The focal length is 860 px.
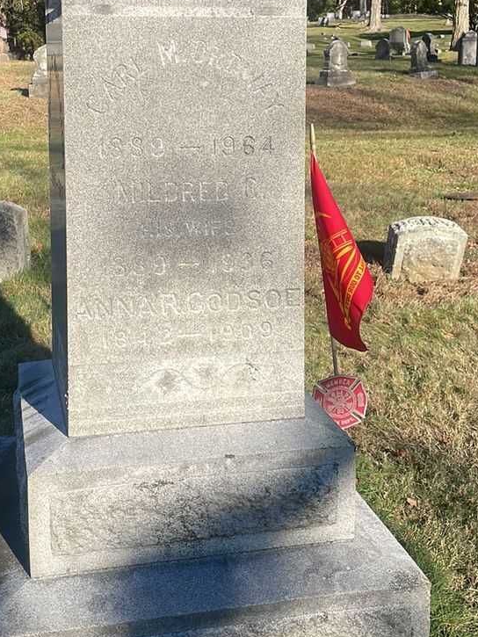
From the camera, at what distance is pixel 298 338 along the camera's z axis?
9.15ft

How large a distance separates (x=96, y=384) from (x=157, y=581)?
62cm

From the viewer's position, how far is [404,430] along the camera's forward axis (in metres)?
4.50

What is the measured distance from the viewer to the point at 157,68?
2.42 m

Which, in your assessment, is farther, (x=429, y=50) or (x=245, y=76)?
(x=429, y=50)

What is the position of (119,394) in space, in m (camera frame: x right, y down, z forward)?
(-0.38, 0.24, 2.67)

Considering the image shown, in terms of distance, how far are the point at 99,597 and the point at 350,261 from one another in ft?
6.18

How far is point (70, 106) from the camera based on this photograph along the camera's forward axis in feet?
7.82

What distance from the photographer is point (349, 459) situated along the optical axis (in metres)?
2.78

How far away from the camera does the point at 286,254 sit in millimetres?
2701

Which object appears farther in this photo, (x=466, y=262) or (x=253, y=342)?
(x=466, y=262)

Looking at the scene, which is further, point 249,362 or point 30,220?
point 30,220

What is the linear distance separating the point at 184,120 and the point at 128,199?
0.93ft

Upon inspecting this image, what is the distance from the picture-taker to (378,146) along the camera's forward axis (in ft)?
47.5

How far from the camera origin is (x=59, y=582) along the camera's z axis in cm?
259

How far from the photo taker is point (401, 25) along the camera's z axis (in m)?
51.3

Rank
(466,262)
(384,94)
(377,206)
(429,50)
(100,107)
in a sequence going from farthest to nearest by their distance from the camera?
(429,50), (384,94), (377,206), (466,262), (100,107)

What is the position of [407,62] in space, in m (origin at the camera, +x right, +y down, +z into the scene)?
(5.55, -8.44, 28.16)

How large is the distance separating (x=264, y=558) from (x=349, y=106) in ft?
57.9

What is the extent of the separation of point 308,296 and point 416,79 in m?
17.3

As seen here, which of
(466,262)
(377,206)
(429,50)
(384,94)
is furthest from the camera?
(429,50)

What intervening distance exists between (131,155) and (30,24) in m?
35.7

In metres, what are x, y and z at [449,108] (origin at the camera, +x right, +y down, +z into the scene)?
(4.72, -4.71, 19.24)
